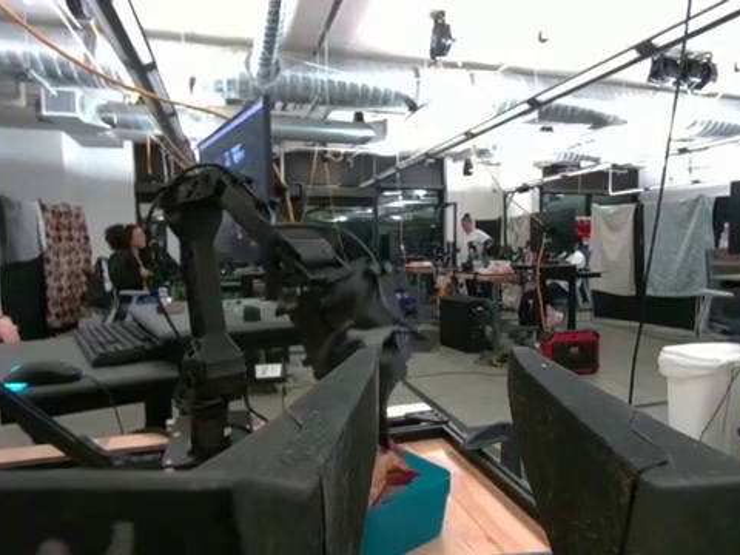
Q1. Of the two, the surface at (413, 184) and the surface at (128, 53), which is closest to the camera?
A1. The surface at (128, 53), I think.

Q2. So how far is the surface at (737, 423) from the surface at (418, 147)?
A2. Roughly 4.29 m in a straight line.

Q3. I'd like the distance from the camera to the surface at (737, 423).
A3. 2.09 m or so.

